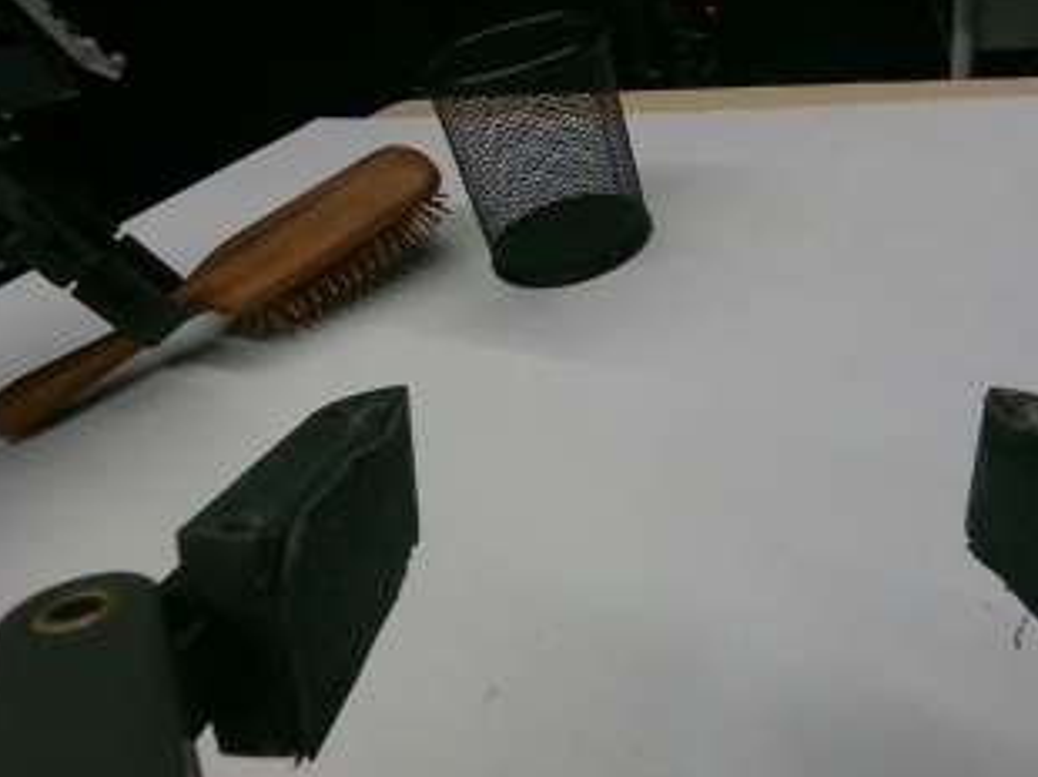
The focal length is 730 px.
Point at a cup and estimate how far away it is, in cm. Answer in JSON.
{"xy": [517, 85], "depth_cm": 28.2}
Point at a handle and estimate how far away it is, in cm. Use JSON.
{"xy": [41, 393], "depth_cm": 33.2}
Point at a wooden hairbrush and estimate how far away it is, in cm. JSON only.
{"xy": [339, 239], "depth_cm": 34.8}
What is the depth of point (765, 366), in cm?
26.6
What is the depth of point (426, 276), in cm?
37.9
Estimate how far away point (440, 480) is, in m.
0.256
